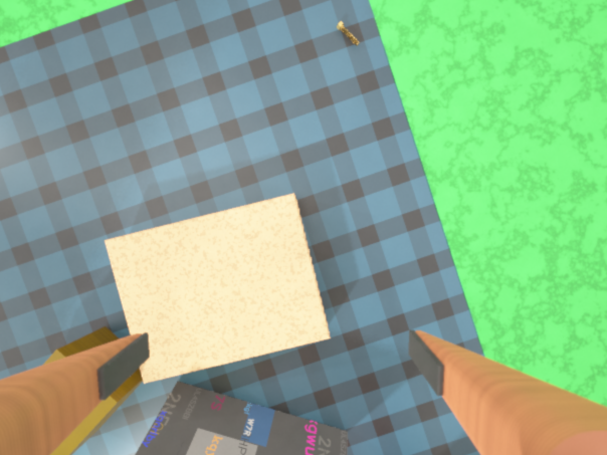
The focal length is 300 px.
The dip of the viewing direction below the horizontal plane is 89°.
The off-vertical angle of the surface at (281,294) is 90°.
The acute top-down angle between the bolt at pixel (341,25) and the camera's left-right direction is 45°.
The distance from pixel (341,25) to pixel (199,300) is 8.1 inches.
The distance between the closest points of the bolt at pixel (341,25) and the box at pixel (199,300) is 4.4 inches.
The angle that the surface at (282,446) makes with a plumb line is 28°.
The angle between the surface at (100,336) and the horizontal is 90°.
